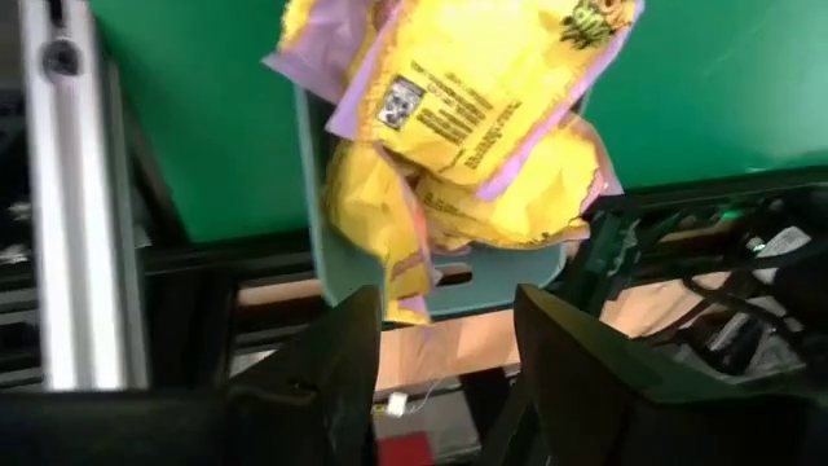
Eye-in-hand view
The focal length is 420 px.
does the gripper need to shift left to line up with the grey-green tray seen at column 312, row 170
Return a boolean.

True

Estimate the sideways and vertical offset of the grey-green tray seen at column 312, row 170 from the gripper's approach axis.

Left 4.1 cm; up 2.8 cm

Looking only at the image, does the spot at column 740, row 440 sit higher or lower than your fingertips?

Lower

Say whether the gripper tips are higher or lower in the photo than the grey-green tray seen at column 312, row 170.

Lower

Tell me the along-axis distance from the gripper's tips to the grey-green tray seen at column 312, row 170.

About 2.8 cm

